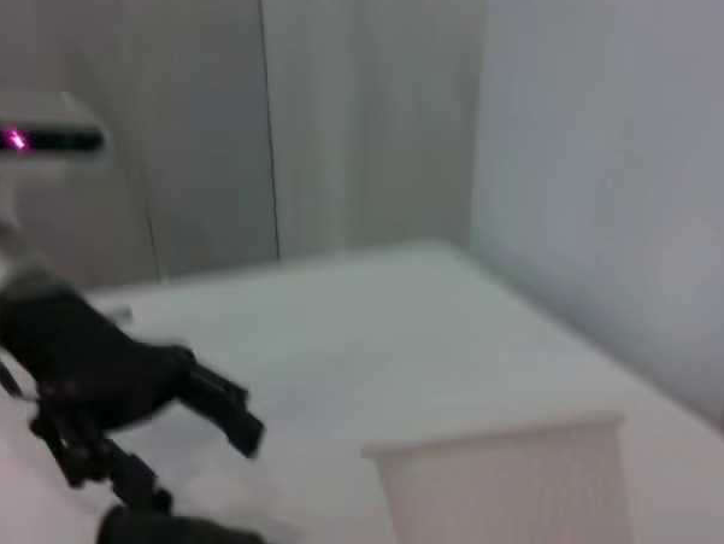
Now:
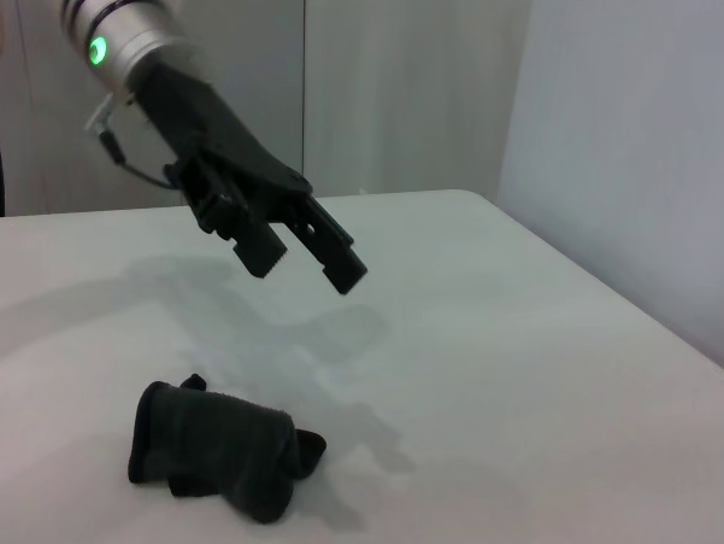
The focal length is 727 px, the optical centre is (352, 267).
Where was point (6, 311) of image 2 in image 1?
out of view
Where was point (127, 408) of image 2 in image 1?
[88, 520]
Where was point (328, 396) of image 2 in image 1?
[304, 484]
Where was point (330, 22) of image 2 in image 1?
[292, 70]
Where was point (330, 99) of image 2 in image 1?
[298, 146]
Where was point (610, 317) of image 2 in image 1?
[593, 366]
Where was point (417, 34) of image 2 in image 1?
[378, 78]
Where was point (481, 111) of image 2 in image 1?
[447, 152]
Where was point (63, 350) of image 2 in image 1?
[19, 457]
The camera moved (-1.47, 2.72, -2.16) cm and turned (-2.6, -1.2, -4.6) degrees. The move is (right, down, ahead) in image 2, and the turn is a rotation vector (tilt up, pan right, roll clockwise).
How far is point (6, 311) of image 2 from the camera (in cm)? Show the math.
In image 1: out of view, so can't triangulate
Estimated depth ≈ 55.8 cm
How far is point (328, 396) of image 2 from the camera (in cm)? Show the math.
In image 1: (304, 484)
Lens distortion: small
With the camera's turn undone = (304, 484) rotated by (2.6, 1.2, 4.6) degrees = (304, 444)
Parallax in y = 444 - 396 = 48 px
Pixels from centre = 444 - 267 = 177 px
Depth = (focal length × move down - pixels from centre × move ahead) / parallax = (727 × 2.72 - 177 × (-2.16)) / 48 = (1977.44 - (-382.32)) / 48 = 2359.76 / 48 = 49.2 cm
